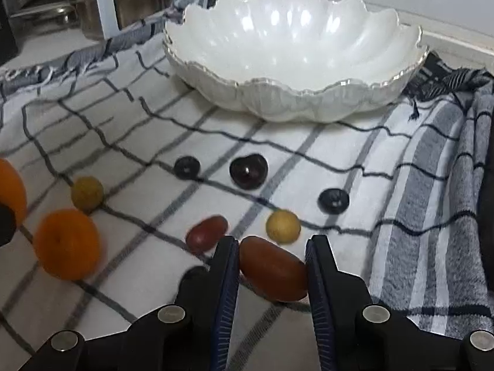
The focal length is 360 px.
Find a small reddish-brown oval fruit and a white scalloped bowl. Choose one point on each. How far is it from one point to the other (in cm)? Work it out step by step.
Small reddish-brown oval fruit: at (271, 267), depth ≈ 11.4 cm
White scalloped bowl: at (274, 56), depth ≈ 43.8 cm
Gap across the image ≈ 15.3 cm
Depth gap = 43.8 − 11.4 = 32.4 cm
Distance = √(gap across the image² + depth gap²) = √(15.3² + 32.4²) = 35.8 cm
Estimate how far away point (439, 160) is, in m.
0.288
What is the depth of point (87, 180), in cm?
25.0
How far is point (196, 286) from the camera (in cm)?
8.6
